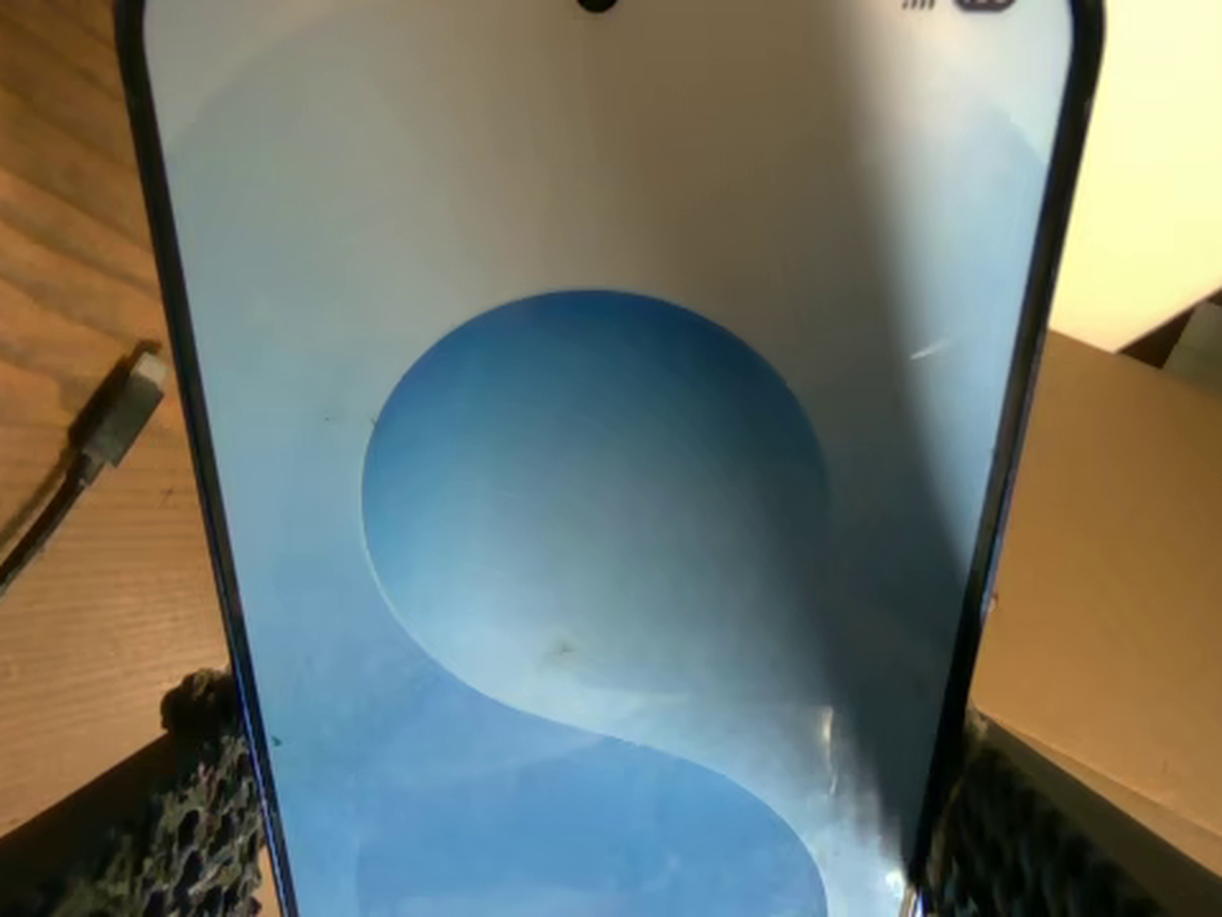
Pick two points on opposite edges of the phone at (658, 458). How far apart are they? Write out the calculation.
Actual size ≈ 7.0 cm
Edge pixels: (197, 458), (1014, 458)
Size in pixels = 1014 - 197 = 817 px
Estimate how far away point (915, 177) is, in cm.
6.2
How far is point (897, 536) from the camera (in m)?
0.072
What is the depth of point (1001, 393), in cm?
6.8
